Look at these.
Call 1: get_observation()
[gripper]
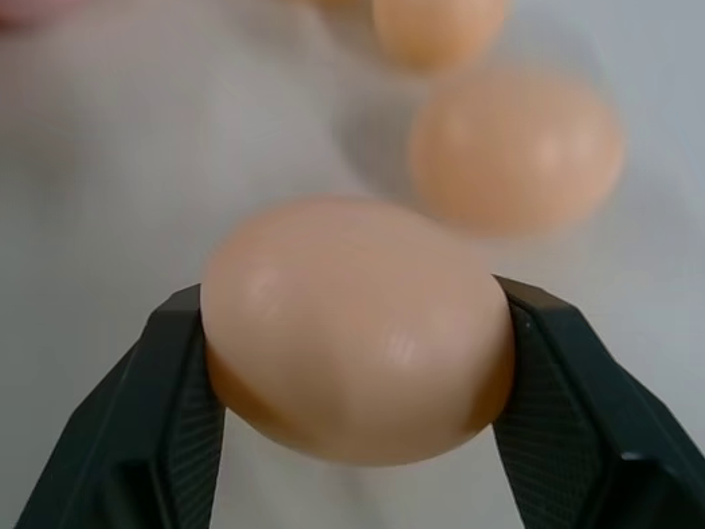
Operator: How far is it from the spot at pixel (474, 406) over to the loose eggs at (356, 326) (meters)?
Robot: 0.020 meters
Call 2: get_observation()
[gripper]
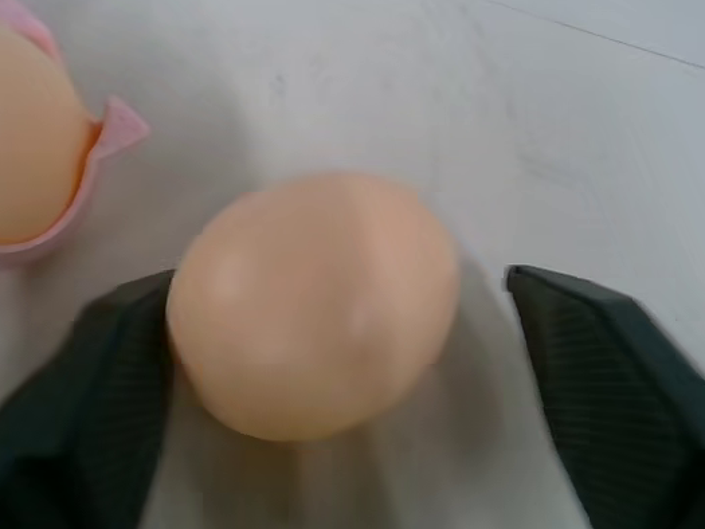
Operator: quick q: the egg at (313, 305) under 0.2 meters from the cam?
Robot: yes
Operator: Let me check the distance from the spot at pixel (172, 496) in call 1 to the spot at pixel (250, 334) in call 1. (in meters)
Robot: 0.022 meters
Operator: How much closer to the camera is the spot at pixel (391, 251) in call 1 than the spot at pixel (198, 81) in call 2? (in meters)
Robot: 0.053 meters
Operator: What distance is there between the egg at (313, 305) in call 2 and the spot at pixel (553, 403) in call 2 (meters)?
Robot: 0.040 meters
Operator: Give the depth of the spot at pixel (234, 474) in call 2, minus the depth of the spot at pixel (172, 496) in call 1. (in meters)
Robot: 0.025 meters
